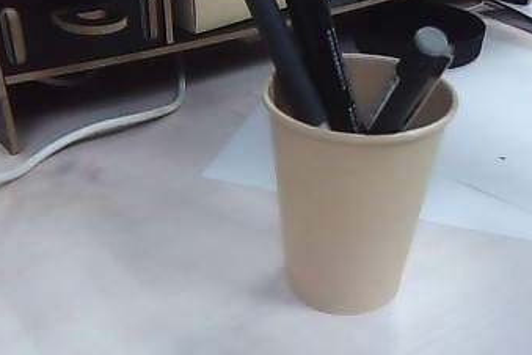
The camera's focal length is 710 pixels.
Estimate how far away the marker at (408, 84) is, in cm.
24.3
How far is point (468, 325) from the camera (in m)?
0.307
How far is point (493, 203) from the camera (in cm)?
38.3
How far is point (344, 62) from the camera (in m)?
0.294
